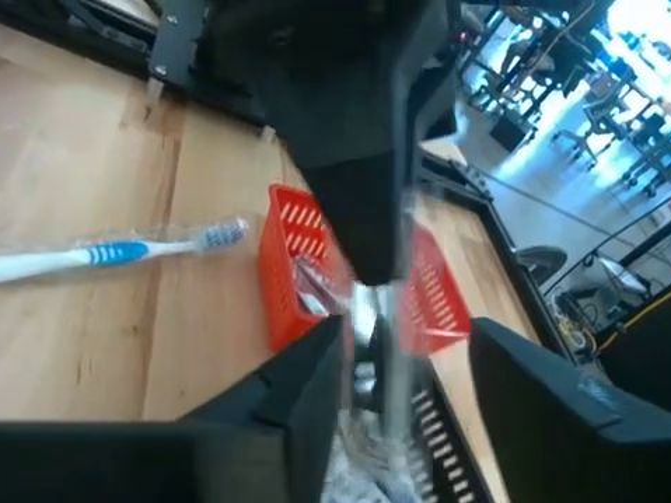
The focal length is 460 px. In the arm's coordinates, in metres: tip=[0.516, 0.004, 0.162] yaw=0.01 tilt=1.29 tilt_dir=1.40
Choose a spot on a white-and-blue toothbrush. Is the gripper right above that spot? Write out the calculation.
White-and-blue toothbrush: at (2, 268)
Where the gripper would land: below the image
Offset right in the image ≈ -0.133 m
Offset up in the image ≈ 0.097 m
Image right, in the arm's axes = (cos(yaw), sin(yaw)) = (cos(0.01), sin(0.01)) = (1.000, 0.010)
Image up, in the arm's axes = (-sin(yaw), cos(yaw)) = (-0.010, 1.000)
Move = offset right × image right + offset up × image up = -0.133 × (1.000, 0.010) + 0.097 × (-0.010, 1.000) = (-0.134, 0.096) m
Target = tip + move = (0.516, 0.004) + (-0.134, 0.096) = (0.382, 0.100) m
Length of the move = √((-0.134)² + 0.096²) = 0.165 m
Lined up (within 0.02 m)? 0.165 ≥ 0.02, so no
